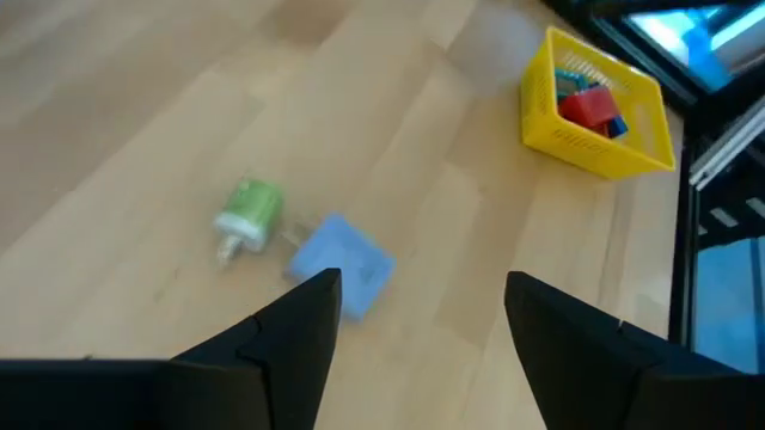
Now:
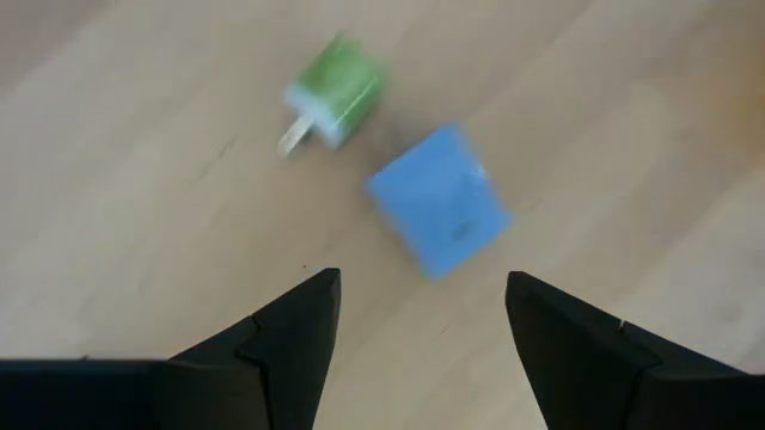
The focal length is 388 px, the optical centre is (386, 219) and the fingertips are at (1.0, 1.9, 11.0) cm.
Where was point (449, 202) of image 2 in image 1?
[353, 259]
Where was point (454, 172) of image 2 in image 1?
[352, 238]
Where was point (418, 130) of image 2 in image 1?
[316, 223]
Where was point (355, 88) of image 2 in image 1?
[266, 203]
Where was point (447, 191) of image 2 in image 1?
[352, 252]
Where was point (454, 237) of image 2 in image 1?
[363, 283]
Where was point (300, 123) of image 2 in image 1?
[230, 238]
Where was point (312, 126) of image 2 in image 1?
[241, 233]
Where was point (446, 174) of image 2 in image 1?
[347, 241]
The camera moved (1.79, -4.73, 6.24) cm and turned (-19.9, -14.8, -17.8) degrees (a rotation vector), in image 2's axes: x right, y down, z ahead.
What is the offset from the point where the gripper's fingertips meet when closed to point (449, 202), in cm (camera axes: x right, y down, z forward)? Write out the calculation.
Same point in image 1: (353, 259)
Lens distortion: small
Corrected for the turn = (353, 259) rotated by (19.9, 14.8, 17.8) degrees = (464, 127)
Parallax in y = 127 - 202 = -75 px
Pixels from centre = 127 - 219 = -92 px
Depth = (focal length * move down - pixels from centre * move ahead) / parallax = (388 * (-4.73) - (-92) * 6.24) / (-75) = (-1835.24 - (-574.08)) / (-75) = -1261.16 / (-75) = 16.8 cm
Right of the camera = (x - centre x) * depth / focal length = (449 - 386) * 16.8 / 388 = 2.7 cm
Down from the camera = (y - centre y) * depth / focal length = (202 - 219) * 16.8 / 388 = -0.7 cm
From the fingertips = (right, down, depth) - fingertips = (2.7, -0.7, 16.8) - (1.0, 1.9, 11.0) = (1.7, -2.6, 5.8) cm
If I closed now, would that point be between the fingertips? no
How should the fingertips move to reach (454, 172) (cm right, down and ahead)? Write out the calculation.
Same point in image 1: (352, 238)
Lens distortion: small
Corrected for the turn = (352, 238) rotated by (19.9, 14.8, 17.8) degrees = (471, 105)
Parallax in y = 105 - 172 = -67 px
Pixels from centre = 105 - 219 = -114 px
Depth = (focal length * move down - pixels from centre * move ahead) / parallax = (388 * (-4.73) - (-114) * 6.24) / (-67) = (-1835.24 - (-711.36)) / (-67) = -1123.88 / (-67) = 16.8 cm
Right of the camera = (x - centre x) * depth / focal length = (454 - 386) * 16.8 / 388 = 2.9 cm
Down from the camera = (y - centre y) * depth / focal length = (172 - 219) * 16.8 / 388 = -2.0 cm
From the fingertips = (right, down, depth) - fingertips = (2.9, -2.0, 16.8) - (1.0, 1.9, 11.0) = (1.9, -3.9, 5.8) cm
If I closed now, would that point be between the fingertips? no
